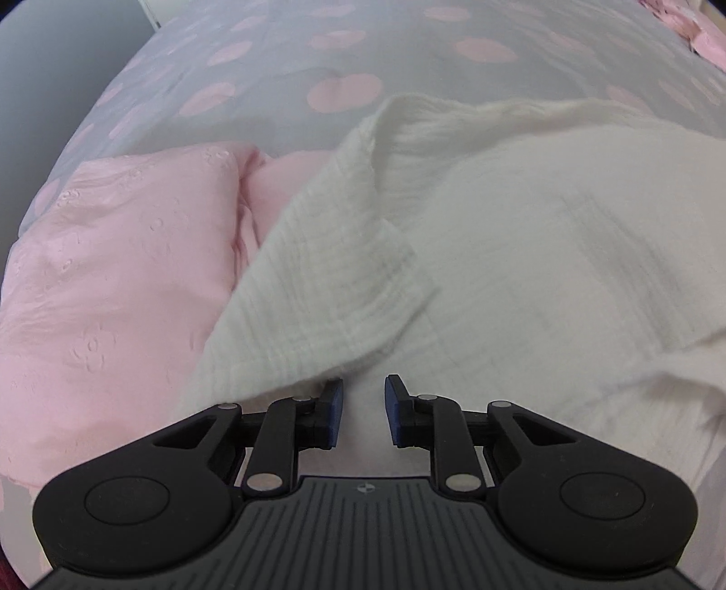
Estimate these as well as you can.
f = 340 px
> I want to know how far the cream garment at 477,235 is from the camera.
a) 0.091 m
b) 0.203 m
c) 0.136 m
b) 0.203 m
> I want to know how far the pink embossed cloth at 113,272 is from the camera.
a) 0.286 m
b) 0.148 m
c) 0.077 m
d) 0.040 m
b) 0.148 m
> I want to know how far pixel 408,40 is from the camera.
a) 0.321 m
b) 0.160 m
a) 0.321 m
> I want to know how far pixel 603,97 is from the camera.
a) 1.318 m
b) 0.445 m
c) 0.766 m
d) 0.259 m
d) 0.259 m
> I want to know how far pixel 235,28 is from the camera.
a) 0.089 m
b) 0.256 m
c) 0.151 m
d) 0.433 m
d) 0.433 m
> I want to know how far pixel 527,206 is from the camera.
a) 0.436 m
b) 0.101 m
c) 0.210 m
c) 0.210 m
